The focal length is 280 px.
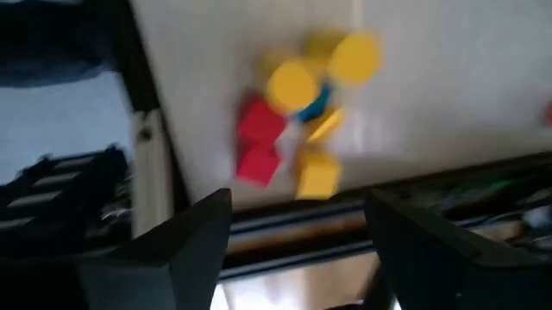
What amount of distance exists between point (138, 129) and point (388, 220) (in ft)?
0.627

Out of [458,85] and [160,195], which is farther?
[458,85]

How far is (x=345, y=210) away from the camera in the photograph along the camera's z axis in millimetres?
274

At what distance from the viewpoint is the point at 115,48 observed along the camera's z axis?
0.633ft

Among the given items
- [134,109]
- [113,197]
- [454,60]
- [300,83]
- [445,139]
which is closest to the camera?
[300,83]

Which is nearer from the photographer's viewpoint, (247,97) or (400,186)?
(247,97)

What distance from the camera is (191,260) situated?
6.8 cm

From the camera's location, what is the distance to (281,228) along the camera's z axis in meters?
0.278

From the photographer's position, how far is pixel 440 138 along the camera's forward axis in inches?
10.39

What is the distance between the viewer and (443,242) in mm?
66

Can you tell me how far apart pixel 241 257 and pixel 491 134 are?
27.9 centimetres

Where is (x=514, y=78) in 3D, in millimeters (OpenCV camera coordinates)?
(213, -69, 245)

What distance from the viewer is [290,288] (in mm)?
324

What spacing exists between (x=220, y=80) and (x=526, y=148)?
30.9 cm

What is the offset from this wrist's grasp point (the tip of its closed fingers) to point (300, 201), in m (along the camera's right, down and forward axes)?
(0.016, 0.026, 0.167)

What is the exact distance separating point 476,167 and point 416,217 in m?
0.262

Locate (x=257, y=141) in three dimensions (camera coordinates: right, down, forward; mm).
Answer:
(-12, -11, 207)

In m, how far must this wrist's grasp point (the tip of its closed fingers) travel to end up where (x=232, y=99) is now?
0.142

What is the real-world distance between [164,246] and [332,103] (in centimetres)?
20.2

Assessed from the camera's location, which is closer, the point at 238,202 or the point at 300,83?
the point at 300,83

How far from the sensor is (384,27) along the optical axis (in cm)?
21.5

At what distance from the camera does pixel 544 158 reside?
0.918ft

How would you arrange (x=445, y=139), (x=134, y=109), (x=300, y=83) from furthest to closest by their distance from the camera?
(x=445, y=139) > (x=134, y=109) > (x=300, y=83)

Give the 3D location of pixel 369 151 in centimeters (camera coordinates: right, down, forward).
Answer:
(9.0, -0.5, 26.2)

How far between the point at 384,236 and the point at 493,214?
277mm

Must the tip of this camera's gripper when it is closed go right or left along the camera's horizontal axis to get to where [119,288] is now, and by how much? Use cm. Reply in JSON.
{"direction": "left", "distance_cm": 3.4}

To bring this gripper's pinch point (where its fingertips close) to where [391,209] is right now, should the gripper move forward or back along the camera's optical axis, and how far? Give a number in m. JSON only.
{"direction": "back", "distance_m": 0.018}
